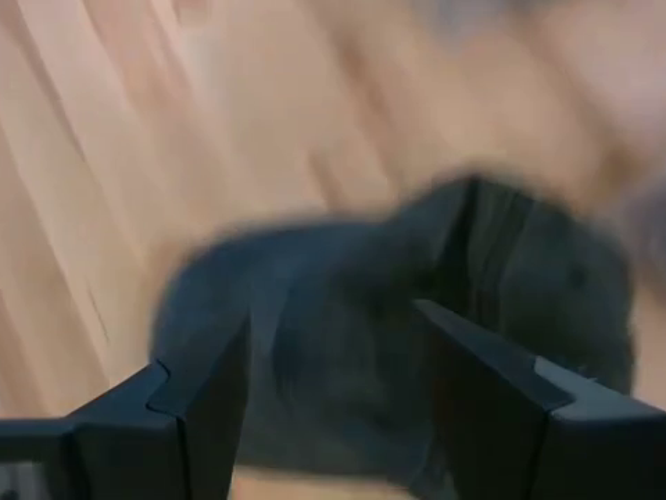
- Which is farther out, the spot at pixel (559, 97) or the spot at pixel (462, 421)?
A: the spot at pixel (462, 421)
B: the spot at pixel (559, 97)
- B: the spot at pixel (559, 97)
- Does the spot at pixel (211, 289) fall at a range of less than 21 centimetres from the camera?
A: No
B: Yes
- A: No
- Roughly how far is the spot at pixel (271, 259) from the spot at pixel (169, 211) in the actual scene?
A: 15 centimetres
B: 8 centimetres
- B: 8 centimetres
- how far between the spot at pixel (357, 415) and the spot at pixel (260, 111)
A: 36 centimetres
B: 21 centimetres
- B: 21 centimetres
